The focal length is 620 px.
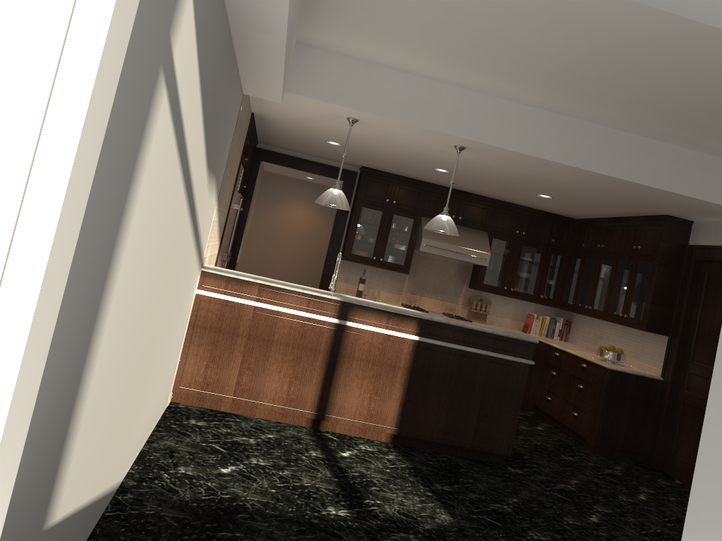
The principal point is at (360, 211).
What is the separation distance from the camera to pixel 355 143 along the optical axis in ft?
21.6

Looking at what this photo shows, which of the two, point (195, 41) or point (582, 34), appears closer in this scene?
point (195, 41)

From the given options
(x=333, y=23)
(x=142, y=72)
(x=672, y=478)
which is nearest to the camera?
(x=142, y=72)

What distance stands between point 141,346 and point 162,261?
40 cm

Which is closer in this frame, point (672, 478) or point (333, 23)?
point (333, 23)

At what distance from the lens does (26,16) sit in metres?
1.02

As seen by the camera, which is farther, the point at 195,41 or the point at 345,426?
the point at 345,426

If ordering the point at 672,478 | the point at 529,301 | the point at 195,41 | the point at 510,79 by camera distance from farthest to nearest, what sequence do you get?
the point at 529,301 > the point at 672,478 > the point at 510,79 > the point at 195,41

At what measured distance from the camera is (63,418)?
183cm

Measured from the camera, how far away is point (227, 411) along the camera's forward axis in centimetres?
497

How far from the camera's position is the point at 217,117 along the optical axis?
12.1 feet

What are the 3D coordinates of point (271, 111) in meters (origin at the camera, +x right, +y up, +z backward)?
(-0.85, 0.95, -5.91)

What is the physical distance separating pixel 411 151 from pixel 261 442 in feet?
10.5

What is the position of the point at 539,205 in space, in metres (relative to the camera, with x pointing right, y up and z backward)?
(2.31, 0.08, -8.05)

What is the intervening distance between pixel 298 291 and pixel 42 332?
12.6ft

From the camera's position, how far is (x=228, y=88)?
3856mm

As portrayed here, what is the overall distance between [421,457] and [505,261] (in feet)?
13.0

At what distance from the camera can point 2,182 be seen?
1010 millimetres

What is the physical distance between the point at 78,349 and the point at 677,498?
18.1ft

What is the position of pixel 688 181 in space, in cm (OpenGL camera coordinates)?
(286, 27, -544)

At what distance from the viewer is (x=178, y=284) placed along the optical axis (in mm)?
3695

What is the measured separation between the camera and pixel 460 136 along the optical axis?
203 inches

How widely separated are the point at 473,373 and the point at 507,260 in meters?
3.45
